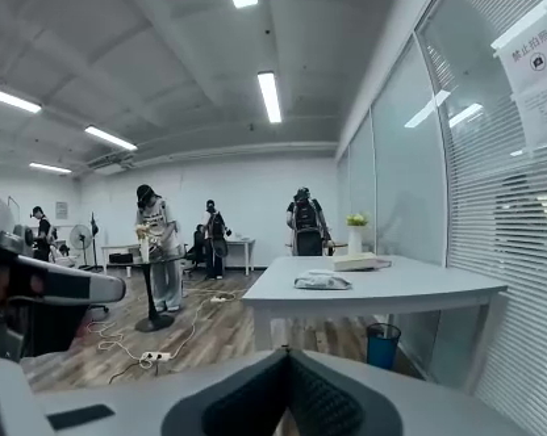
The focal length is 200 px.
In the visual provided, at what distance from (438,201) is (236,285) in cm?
325.5

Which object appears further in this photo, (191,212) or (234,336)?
(191,212)

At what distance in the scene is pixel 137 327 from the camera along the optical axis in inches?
68.37

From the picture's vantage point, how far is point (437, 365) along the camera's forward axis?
30.05 inches

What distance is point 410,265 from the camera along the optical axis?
97.1 cm

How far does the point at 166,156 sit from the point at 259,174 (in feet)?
7.80

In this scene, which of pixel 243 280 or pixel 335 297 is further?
pixel 243 280

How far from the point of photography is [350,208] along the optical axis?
127.12 inches

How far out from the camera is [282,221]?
4.74 m

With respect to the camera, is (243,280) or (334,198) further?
(334,198)

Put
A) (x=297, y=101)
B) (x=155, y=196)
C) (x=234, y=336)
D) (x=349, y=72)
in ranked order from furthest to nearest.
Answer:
(x=297, y=101)
(x=349, y=72)
(x=155, y=196)
(x=234, y=336)

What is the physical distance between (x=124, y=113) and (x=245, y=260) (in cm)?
449.5

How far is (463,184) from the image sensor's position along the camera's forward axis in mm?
786

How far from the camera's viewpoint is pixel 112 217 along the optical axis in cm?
537.1

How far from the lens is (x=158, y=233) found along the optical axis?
2345 mm

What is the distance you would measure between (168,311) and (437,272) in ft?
9.16

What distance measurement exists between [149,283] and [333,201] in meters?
3.98

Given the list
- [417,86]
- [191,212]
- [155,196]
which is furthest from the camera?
[191,212]

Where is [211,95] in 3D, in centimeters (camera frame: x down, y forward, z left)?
(-262.0, 395.4, 132.4)

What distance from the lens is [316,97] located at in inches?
157.54

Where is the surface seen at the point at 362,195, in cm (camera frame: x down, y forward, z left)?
(-33.9, 257.7, -119.5)

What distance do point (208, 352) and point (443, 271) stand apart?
177.7cm

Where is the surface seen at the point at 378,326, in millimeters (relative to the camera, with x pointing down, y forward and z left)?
(926, 1427, -914)
